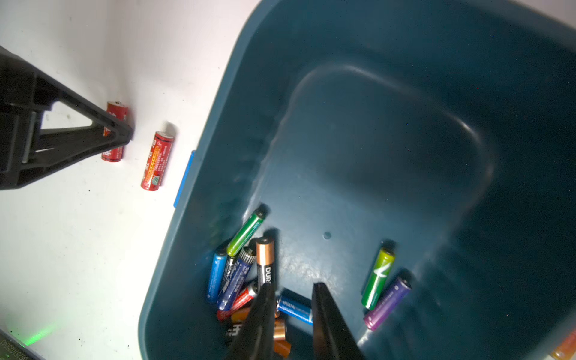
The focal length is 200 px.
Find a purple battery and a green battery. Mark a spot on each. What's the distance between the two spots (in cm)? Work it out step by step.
Purple battery: pixel (387, 303), depth: about 14.6 cm
Green battery: pixel (377, 277), depth: about 14.4 cm
Offset in the image plane: about 2.1 cm
Depth offset = 14.6 - 14.4 = 0.2 cm
Distance = sqrt(offset in the image plane^2 + depth offset^2) = sqrt(2.1^2 + 0.2^2) = 2.1 cm
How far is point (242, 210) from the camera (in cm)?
16.4
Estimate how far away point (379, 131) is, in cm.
13.7
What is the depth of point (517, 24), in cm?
6.5
